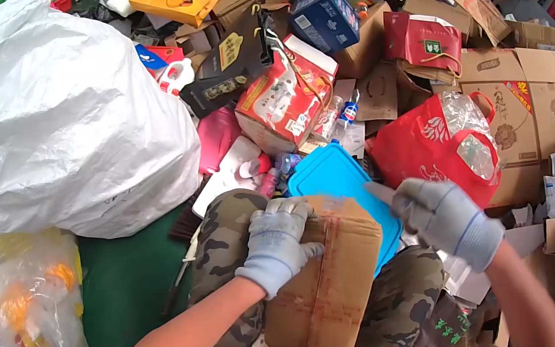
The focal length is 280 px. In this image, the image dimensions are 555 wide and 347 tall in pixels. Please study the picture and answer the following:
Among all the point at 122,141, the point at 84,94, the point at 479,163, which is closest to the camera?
the point at 84,94

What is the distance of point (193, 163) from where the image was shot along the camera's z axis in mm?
842

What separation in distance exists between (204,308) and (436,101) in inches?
35.25

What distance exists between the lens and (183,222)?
0.835 metres

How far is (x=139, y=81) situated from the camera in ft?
1.644

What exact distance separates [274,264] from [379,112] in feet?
2.809

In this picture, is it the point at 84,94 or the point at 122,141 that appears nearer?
the point at 84,94

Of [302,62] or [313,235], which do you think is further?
[302,62]

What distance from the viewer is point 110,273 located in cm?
72.7

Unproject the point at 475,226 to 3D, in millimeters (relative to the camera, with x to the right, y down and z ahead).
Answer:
(195, 49, 214)

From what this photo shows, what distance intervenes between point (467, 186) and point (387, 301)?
0.493 m

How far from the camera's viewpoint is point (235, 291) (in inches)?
12.61

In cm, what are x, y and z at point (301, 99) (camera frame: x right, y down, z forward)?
(7.8, -23.7, 85.5)

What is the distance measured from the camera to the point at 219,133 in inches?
38.94

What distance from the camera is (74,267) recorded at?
603 mm

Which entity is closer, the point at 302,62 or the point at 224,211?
the point at 224,211

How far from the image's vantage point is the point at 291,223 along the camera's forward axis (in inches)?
14.25

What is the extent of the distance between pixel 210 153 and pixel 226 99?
19.8 centimetres

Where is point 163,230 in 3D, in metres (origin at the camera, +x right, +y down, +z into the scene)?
(-0.371, 0.184, 0.821)

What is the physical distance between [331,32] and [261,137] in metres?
0.488

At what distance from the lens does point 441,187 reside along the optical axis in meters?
0.247

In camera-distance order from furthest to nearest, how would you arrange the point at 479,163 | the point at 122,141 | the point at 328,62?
the point at 328,62 → the point at 479,163 → the point at 122,141

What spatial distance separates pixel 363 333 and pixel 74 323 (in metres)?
0.723
